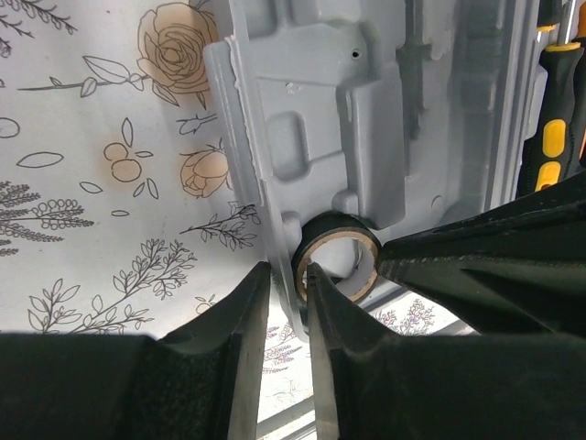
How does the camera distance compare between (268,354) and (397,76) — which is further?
(268,354)

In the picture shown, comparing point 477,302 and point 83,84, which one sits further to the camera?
point 477,302

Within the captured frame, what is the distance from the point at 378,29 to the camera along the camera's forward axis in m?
0.121

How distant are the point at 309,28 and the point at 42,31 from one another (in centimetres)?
7.6

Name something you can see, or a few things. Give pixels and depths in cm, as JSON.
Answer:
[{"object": "black tape roll", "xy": [341, 227], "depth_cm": 14.0}, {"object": "black-and-yellow tool handle", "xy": [552, 147], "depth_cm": 18.8}]

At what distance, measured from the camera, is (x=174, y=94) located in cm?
11.4

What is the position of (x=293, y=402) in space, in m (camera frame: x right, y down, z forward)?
(-0.001, 0.099, 0.197)

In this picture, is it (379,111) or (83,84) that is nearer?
(83,84)

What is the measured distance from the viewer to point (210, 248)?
0.139 m

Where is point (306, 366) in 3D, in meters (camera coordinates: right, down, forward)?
(0.006, 0.076, 0.192)

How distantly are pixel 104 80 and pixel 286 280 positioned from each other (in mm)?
89

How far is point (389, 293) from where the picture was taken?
17.9 cm

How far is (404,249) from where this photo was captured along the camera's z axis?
0.454 feet

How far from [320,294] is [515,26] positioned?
0.139m

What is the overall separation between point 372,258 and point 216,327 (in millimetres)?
91

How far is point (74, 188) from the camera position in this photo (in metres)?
0.109

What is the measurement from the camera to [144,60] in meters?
0.106

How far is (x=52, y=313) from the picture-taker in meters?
0.119
